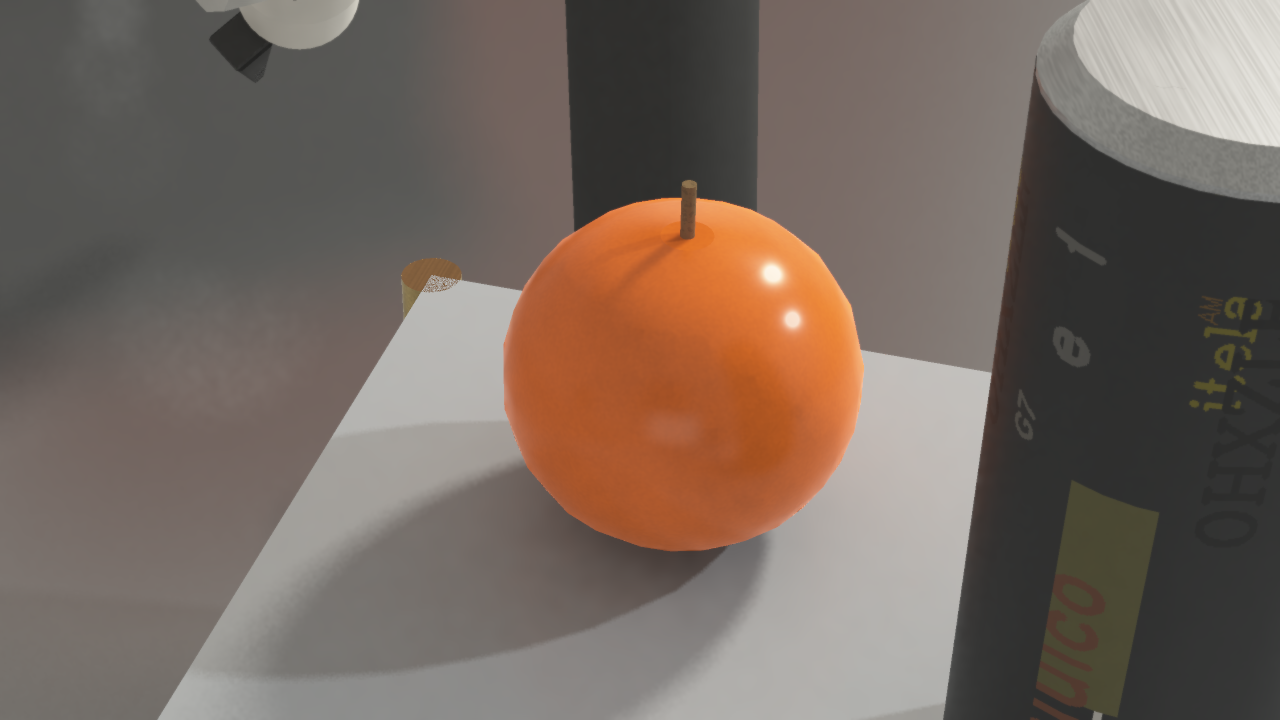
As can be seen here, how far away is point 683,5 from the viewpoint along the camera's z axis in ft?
2.64

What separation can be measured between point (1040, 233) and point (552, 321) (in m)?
0.11

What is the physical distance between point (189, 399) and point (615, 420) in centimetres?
87.5

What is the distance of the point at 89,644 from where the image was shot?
1058 mm

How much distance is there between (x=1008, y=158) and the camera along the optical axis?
142.1cm

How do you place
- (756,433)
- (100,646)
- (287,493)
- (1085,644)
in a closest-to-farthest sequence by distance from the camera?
1. (1085,644)
2. (756,433)
3. (100,646)
4. (287,493)

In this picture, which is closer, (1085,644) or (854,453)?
(1085,644)

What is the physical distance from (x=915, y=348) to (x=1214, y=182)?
39.49 inches

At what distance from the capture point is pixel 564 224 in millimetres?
1351

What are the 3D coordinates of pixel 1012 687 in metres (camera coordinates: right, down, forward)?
(0.053, 0.046, 0.318)

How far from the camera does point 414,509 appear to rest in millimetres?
409

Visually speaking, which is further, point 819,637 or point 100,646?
point 100,646

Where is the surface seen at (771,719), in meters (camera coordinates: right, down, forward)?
(0.022, 0.059, 0.368)

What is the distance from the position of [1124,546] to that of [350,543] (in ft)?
0.52

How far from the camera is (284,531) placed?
40.3cm

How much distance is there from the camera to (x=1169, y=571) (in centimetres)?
29.2

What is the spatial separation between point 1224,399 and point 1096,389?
0.02 m

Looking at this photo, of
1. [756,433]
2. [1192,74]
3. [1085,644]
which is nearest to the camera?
[1192,74]

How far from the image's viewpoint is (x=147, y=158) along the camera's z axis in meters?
1.40

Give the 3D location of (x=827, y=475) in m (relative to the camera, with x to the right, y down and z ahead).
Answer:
(0.032, 0.020, 0.386)

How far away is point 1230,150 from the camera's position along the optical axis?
25.8cm

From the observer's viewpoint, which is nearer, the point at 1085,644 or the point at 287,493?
the point at 1085,644

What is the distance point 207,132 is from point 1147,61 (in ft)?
3.96
